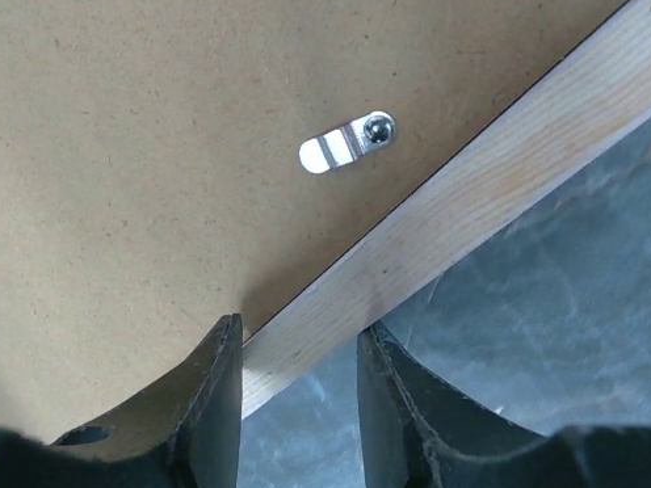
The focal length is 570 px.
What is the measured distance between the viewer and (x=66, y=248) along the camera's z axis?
0.566 ft

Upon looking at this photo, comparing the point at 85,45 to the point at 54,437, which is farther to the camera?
the point at 54,437

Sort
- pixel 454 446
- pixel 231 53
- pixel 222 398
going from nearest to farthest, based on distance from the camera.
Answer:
pixel 454 446
pixel 222 398
pixel 231 53

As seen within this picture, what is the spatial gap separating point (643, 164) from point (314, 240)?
7.2 cm

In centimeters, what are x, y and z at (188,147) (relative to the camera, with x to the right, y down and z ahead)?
(-3.4, -2.4, 14.0)

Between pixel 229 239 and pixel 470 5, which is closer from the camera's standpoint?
pixel 470 5

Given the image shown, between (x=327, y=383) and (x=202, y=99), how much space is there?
0.289 feet

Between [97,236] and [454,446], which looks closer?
[454,446]

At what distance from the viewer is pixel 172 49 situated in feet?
0.428

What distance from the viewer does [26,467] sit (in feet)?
0.127

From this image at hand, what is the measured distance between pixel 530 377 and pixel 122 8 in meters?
0.132

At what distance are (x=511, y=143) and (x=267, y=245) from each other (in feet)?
0.211

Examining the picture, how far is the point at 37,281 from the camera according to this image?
184 millimetres

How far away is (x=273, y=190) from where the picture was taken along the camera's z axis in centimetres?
13.7

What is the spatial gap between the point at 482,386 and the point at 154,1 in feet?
0.402

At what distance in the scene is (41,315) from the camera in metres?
0.191

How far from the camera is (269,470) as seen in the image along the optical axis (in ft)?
0.635

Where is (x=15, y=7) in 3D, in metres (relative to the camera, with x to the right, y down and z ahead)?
(-0.079, -0.060, 0.143)

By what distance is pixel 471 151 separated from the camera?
4.49 inches

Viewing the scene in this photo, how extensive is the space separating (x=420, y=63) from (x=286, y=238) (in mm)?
53

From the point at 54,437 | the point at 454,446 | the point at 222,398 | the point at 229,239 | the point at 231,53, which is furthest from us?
the point at 54,437

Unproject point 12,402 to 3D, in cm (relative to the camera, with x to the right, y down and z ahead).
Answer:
(-12.8, 6.4, 22.4)

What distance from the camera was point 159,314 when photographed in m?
0.171
